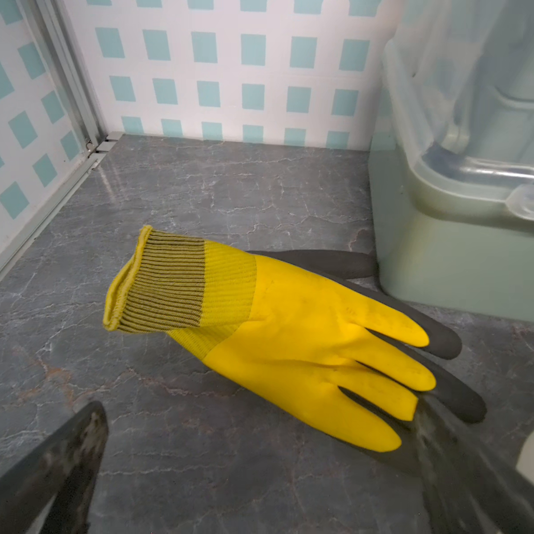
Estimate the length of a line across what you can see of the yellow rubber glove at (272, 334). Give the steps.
Actual size ≈ 7.8 cm
Opposite edges: (247, 388), (303, 270)
Apparent size = √((303 - 247)² + (388 - 270)²) = 131 px
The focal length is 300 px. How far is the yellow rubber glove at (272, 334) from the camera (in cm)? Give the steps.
Depth = focal length · actual size / apparent size = 300 · 7.8 / 131 = 17.9 cm
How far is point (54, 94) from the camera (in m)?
0.38
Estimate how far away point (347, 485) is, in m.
0.16
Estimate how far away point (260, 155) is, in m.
0.39
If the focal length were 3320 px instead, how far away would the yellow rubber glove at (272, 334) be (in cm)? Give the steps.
Depth = focal length · actual size / apparent size = 3320 · 7.8 / 131 = 197.7 cm
